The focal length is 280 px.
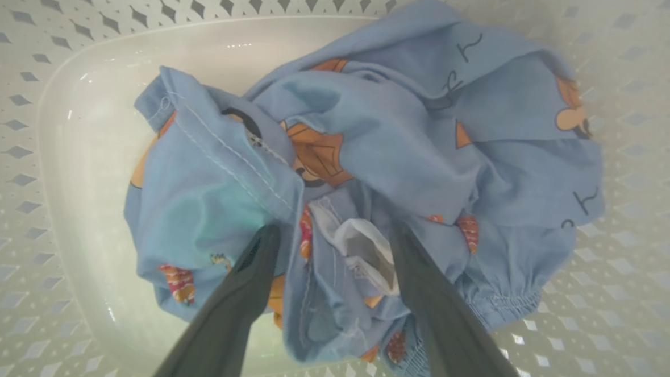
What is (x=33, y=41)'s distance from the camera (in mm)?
106

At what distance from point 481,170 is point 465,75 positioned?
0.109 ft

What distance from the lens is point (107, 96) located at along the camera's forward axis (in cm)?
13.1

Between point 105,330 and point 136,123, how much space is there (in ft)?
0.368

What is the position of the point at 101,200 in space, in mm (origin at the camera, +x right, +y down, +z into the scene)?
(-118, 6, 141)

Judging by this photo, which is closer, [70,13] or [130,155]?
[70,13]

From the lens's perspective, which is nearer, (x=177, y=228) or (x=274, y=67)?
(x=177, y=228)

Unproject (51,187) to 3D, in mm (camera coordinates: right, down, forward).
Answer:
(-140, 0, 135)

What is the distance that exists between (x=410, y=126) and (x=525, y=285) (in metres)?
0.083

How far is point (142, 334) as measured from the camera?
154 mm

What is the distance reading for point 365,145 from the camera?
0.283 feet

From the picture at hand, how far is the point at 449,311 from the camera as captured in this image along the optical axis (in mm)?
65

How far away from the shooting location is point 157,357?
155 millimetres

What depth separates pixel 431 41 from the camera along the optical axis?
0.101 m

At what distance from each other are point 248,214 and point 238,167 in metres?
0.016

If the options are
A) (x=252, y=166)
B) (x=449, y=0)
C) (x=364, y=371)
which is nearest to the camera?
(x=252, y=166)

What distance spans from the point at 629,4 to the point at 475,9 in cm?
5.2

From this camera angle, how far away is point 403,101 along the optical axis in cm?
9.1

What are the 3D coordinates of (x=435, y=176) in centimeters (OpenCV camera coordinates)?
(3.1, -0.4, 8.7)

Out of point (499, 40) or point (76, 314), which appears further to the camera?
point (76, 314)

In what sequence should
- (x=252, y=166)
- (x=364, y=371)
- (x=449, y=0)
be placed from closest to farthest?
(x=252, y=166), (x=449, y=0), (x=364, y=371)

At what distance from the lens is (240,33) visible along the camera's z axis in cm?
12.5

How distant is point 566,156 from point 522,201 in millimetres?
20
